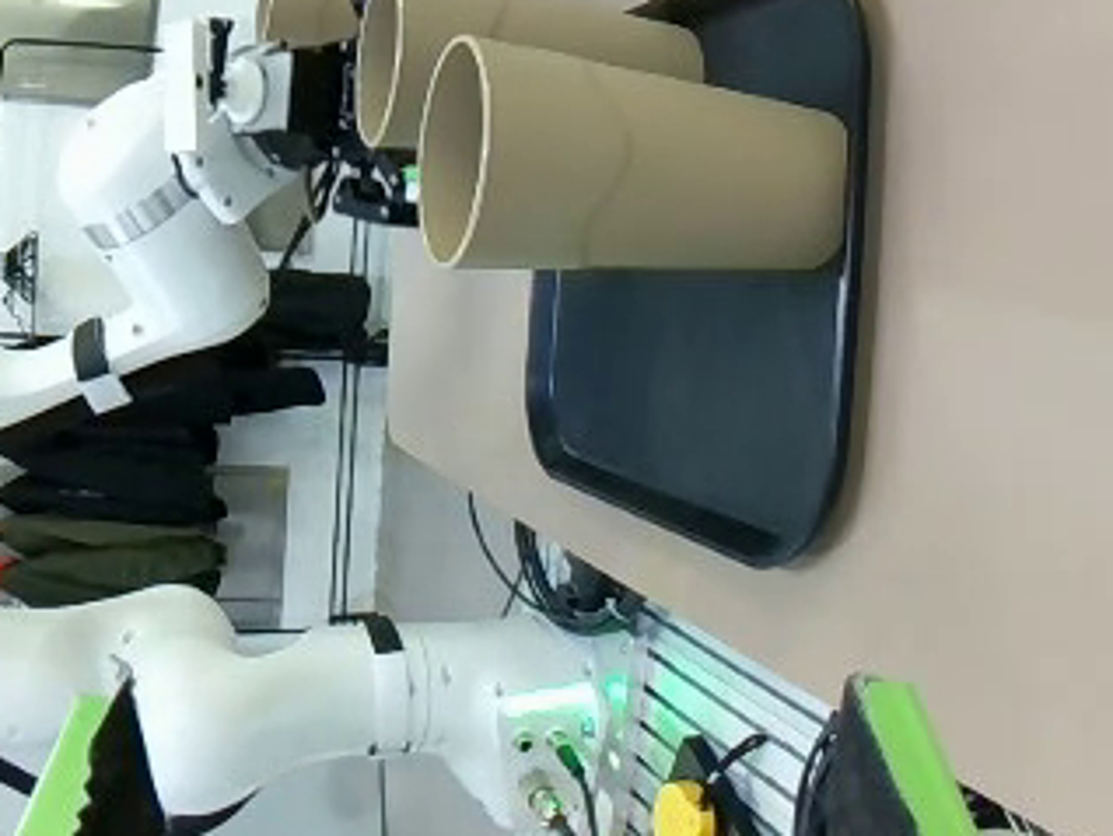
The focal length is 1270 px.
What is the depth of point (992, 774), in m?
0.385
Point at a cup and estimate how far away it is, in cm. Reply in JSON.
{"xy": [565, 162], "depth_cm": 43.2}
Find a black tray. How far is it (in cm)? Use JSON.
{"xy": [687, 390], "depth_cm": 61.4}
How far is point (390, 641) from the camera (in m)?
0.997
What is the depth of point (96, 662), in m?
0.909
